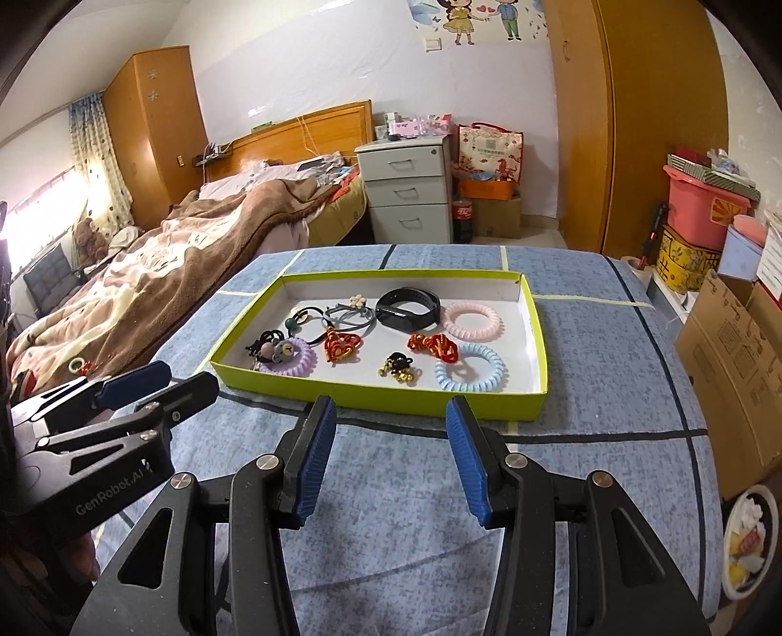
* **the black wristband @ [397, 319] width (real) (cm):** 6.1
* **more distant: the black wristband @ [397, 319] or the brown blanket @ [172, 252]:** brown blanket
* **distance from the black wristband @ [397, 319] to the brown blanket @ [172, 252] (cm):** 110.4
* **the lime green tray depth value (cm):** 19.8
